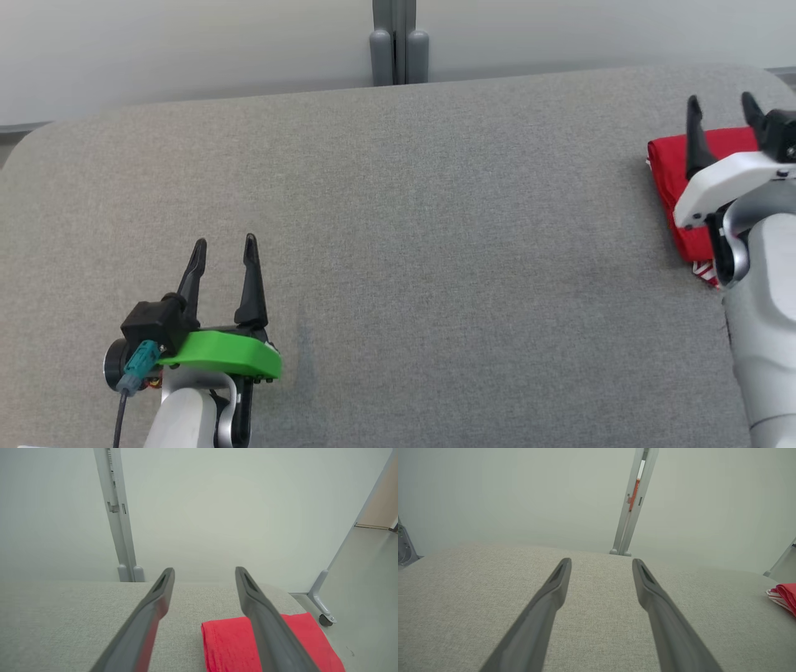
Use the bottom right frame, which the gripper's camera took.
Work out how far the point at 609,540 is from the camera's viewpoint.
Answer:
28.5 inches
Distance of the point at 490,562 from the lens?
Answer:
12.2 inches
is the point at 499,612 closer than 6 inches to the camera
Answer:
No
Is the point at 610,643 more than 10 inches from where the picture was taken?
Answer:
No
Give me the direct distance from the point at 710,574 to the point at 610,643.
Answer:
15.5 inches
